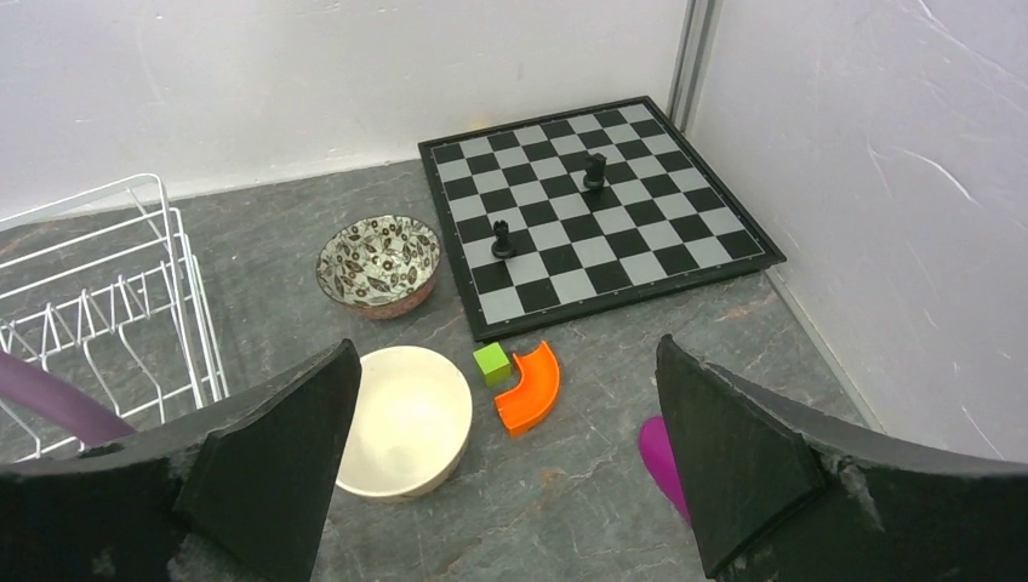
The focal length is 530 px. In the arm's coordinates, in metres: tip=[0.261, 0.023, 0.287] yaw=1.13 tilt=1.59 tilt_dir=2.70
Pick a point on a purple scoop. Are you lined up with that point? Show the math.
Purple scoop: pixel (655, 445)
Going straight down, the gripper lands at: (535, 571)
Error right in the picture ~ 0.096 m
Error up in the picture ~ 0.087 m
Picture right, in the arm's axes = (cos(yaw), sin(yaw)) = (cos(1.13), sin(1.13)) = (0.427, 0.904)
Picture up, in the arm's axes = (-sin(yaw), cos(yaw)) = (-0.904, 0.427)
Move = error right * picture right + error up * picture up = 0.096 * (0.427, 0.904) + 0.087 * (-0.904, 0.427) = (-0.038, 0.124) m
New position = tip + move = (0.261, 0.023) + (-0.038, 0.124) = (0.223, 0.147) m
Length of the move = sqrt((-0.038)**2 + 0.124**2) = 0.130 m
Lined up (within 0.02 m)? 0.130 >= 0.02, so no
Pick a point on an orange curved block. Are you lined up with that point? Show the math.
Orange curved block: pixel (526, 403)
Going straight down, the gripper lands at: (535, 571)
Error right in the picture ~ -0.003 m
Error up in the picture ~ 0.126 m
Picture right, in the arm's axes = (cos(yaw), sin(yaw)) = (cos(1.13), sin(1.13)) = (0.427, 0.904)
Picture up, in the arm's axes = (-sin(yaw), cos(yaw)) = (-0.904, 0.427)
Move = error right * picture right + error up * picture up = -0.003 * (0.427, 0.904) + 0.126 * (-0.904, 0.427) = (-0.115, 0.051) m
New position = tip + move = (0.261, 0.023) + (-0.115, 0.051) = (0.146, 0.074) m
Length of the move = sqrt((-0.115)**2 + 0.051**2) = 0.126 m
Lined up (within 0.02 m)? 0.126 >= 0.02, so no
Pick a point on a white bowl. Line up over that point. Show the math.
White bowl: pixel (412, 415)
Going straight down, the gripper lands at: (535, 571)
Error right in the picture ~ -0.097 m
Error up in the picture ~ 0.117 m
Picture right, in the arm's axes = (cos(yaw), sin(yaw)) = (cos(1.13), sin(1.13)) = (0.427, 0.904)
Picture up, in the arm's axes = (-sin(yaw), cos(yaw)) = (-0.904, 0.427)
Move = error right * picture right + error up * picture up = -0.097 * (0.427, 0.904) + 0.117 * (-0.904, 0.427) = (-0.147, -0.038) m
New position = tip + move = (0.261, 0.023) + (-0.147, -0.038) = (0.114, -0.015) m
Length of the move = sqrt((-0.147)**2 + (-0.038)**2) = 0.152 m
Lined up to begin with (within 0.02 m)? 0.152 >= 0.02, so no
